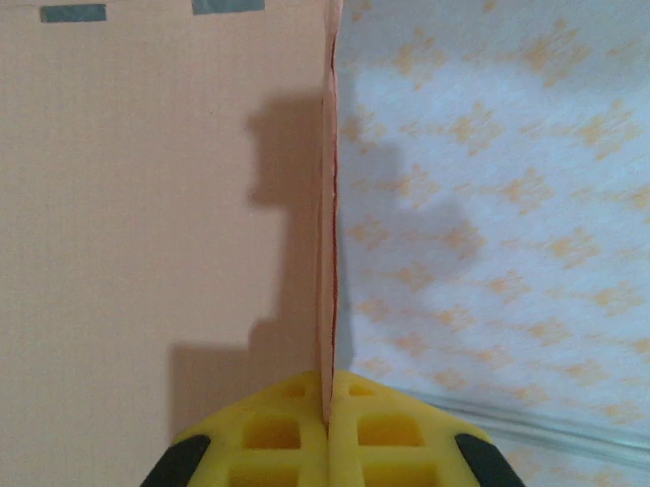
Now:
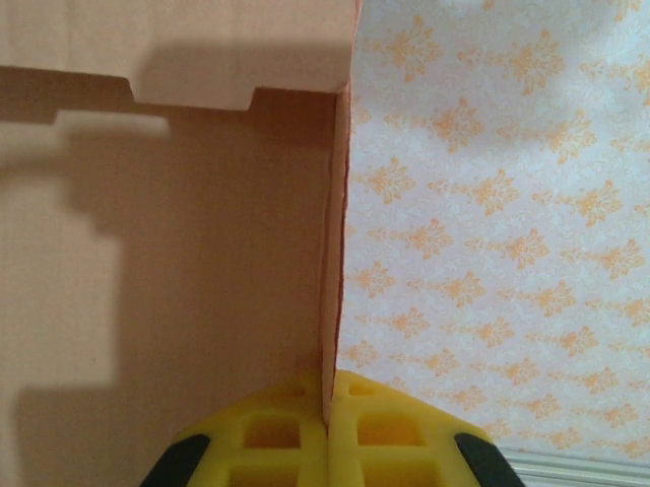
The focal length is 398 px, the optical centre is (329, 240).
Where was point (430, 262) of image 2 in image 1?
[528, 218]
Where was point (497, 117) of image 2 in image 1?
[608, 34]
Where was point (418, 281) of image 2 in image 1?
[515, 240]
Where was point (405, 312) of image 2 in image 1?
[502, 275]
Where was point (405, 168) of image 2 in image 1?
[492, 113]
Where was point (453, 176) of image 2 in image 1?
[551, 115]
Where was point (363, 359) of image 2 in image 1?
[457, 324]
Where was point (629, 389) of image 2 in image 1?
out of view
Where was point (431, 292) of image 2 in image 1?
[531, 252]
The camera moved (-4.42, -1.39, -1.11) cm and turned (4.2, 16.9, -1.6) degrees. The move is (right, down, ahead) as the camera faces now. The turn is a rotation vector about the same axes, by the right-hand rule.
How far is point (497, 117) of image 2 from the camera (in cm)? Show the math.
In image 1: (608, 34)
Lens distortion: small
With the camera's turn undone = (608, 34) rotated by (-4.2, -16.9, 1.6) degrees = (458, 100)
Disparity in x = 458 - 497 = -39 px
Pixels from centre = 458 - 329 = 129 px
Depth = (focal length × move right - pixels from centre × move ahead) / disparity = (398 × (-4.42) - 129 × (-1.11)) / (-39) = (-1759.16 - (-143.19)) / (-39) = -1615.97 / (-39) = 41.4 cm
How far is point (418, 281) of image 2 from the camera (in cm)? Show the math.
In image 1: (515, 240)
Lens distortion: small
With the camera's turn undone = (515, 240) rotated by (-4.2, -16.9, 1.6) degrees = (386, 271)
Disparity in x = 386 - 418 = -32 px
Pixels from centre = 386 - 329 = 57 px
Depth = (focal length × move right - pixels from centre × move ahead) / disparity = (398 × (-4.42) - 57 × (-1.11)) / (-32) = (-1759.16 - (-63.27)) / (-32) = -1695.89 / (-32) = 53.0 cm
